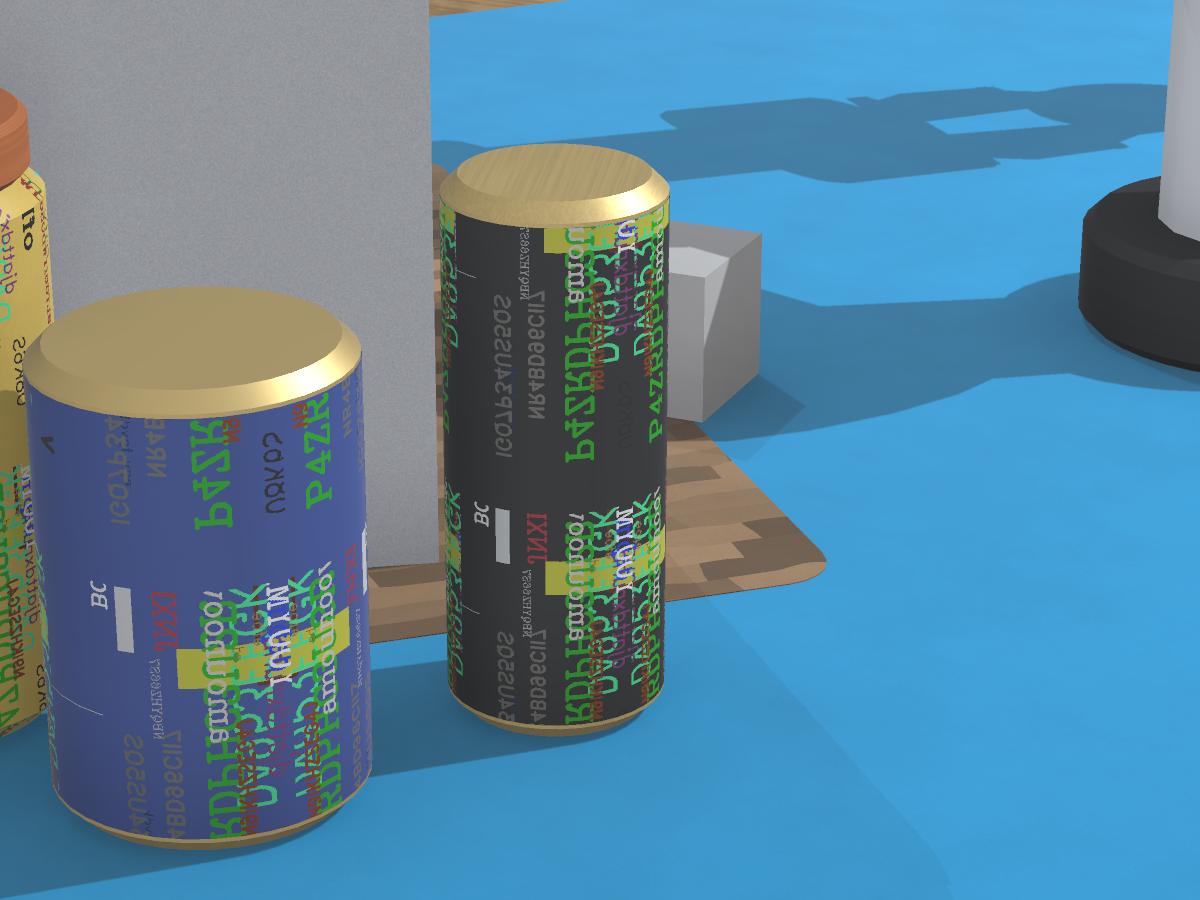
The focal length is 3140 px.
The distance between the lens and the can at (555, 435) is 72 cm.
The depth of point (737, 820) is 71 cm.
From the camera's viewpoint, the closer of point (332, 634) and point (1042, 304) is point (332, 634).
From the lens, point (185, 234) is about 80 cm away.
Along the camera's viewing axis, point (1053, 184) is 116 cm out.
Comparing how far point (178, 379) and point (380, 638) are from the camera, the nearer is point (178, 379).
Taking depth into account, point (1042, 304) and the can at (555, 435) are 36 cm apart.
